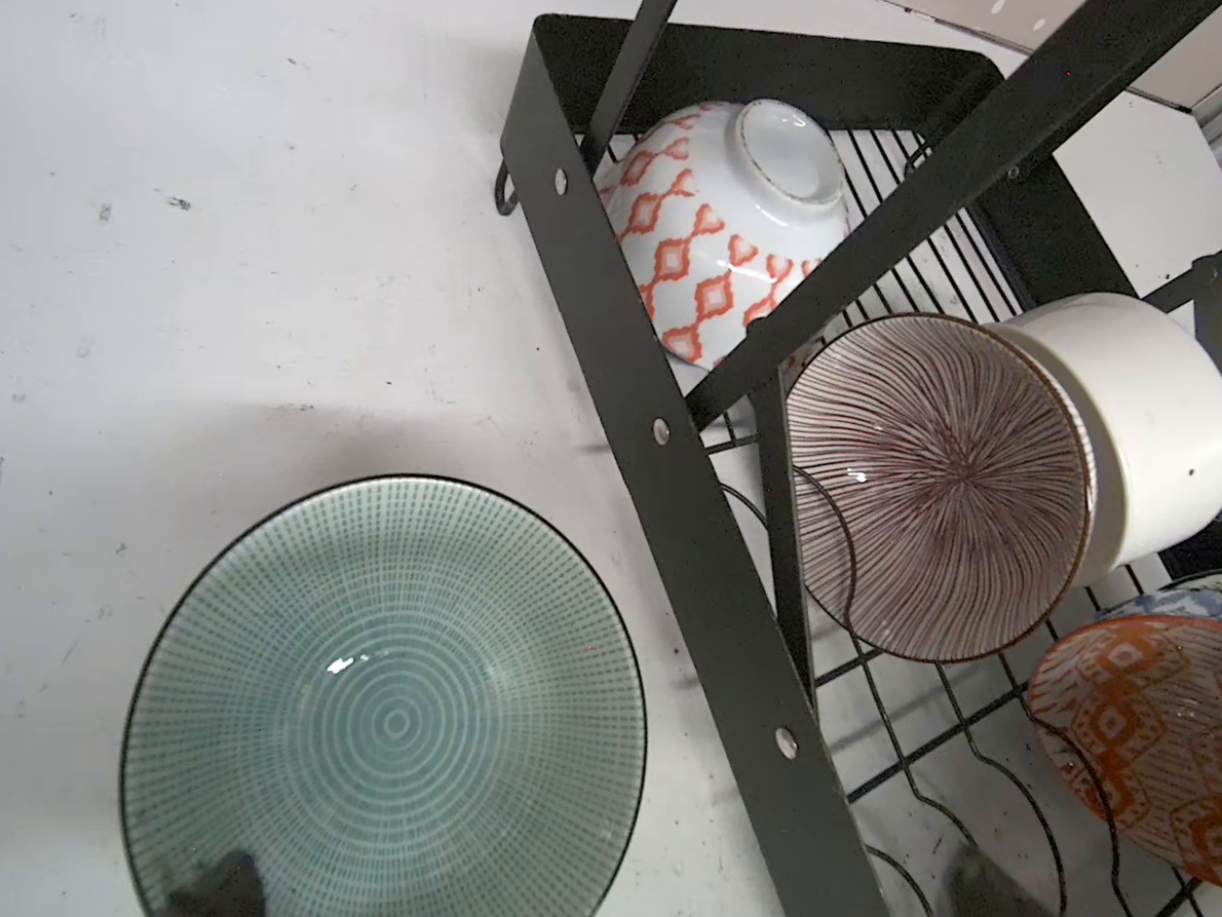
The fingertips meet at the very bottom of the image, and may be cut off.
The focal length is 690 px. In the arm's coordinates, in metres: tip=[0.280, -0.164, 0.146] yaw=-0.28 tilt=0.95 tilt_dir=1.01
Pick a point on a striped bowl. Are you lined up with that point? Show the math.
Striped bowl: pixel (938, 486)
Spot straight below the gripper: (451, 856)
Offset right in the image ≈ 0.180 m
Offset up in the image ≈ 0.119 m
Image right, in the arm's axes = (cos(yaw), sin(yaw)) = (cos(-0.28), sin(-0.28)) = (0.961, -0.276)
Image up, in the arm's axes = (-sin(yaw), cos(yaw)) = (0.276, 0.961)
Move = offset right × image right + offset up × image up = 0.180 × (0.961, -0.276) + 0.119 × (0.276, 0.961) = (0.206, 0.065) m
Goal = tip + move = (0.280, -0.164) + (0.206, 0.065) = (0.486, -0.099) m
Distance to move = √(0.206² + 0.065²) = 0.216 m
Lined up (within 0.02 m)? 0.216 ≥ 0.02, so no
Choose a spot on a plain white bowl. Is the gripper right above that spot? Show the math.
Plain white bowl: pixel (1153, 429)
Spot straight below the gripper: (451, 856)
Offset right in the image ≈ 0.218 m
Offset up in the image ≈ 0.121 m
Image right, in the arm's axes = (cos(yaw), sin(yaw)) = (cos(-0.28), sin(-0.28)) = (0.961, -0.276)
Image up, in the arm's axes = (-sin(yaw), cos(yaw)) = (0.276, 0.961)
Move = offset right × image right + offset up × image up = 0.218 × (0.961, -0.276) + 0.121 × (0.276, 0.961) = (0.243, 0.056) m
Goal = tip + move = (0.280, -0.164) + (0.243, 0.056) = (0.523, -0.108) m
Distance to move = √(0.243² + 0.056²) = 0.249 m
Lined up (within 0.02 m)? 0.249 ≥ 0.02, so no
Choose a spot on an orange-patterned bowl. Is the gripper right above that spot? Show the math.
Orange-patterned bowl: pixel (1215, 748)
Spot straight below the gripper: (451, 856)
Offset right in the image ≈ 0.301 m
Offset up in the image ≈ 0.030 m
Image right, in the arm's axes = (cos(yaw), sin(yaw)) = (cos(-0.28), sin(-0.28)) = (0.961, -0.276)
Image up, in the arm's axes = (-sin(yaw), cos(yaw)) = (0.276, 0.961)
Move = offset right × image right + offset up × image up = 0.301 × (0.961, -0.276) + 0.030 × (0.276, 0.961) = (0.298, -0.054) m
Goal = tip + move = (0.280, -0.164) + (0.298, -0.054) = (0.578, -0.218) m
Distance to move = √(0.298² + (-0.054)²) = 0.303 m
Lined up (within 0.02 m)? 0.303 ≥ 0.02, so no
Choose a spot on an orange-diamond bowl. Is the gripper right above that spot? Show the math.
Orange-diamond bowl: pixel (717, 234)
Spot straight below the gripper: (451, 856)
Offset right in the image ≈ 0.075 m
Offset up in the image ≈ 0.189 m
Image right, in the arm's axes = (cos(yaw), sin(yaw)) = (cos(-0.28), sin(-0.28)) = (0.961, -0.276)
Image up, in the arm's axes = (-sin(yaw), cos(yaw)) = (0.276, 0.961)
Move = offset right × image right + offset up × image up = 0.075 × (0.961, -0.276) + 0.189 × (0.276, 0.961) = (0.124, 0.161) m
Goal = tip + move = (0.280, -0.164) + (0.124, 0.161) = (0.404, -0.003) m
Distance to move = √(0.124² + 0.161²) = 0.203 m
Lined up (within 0.02 m)? 0.203 ≥ 0.02, so no
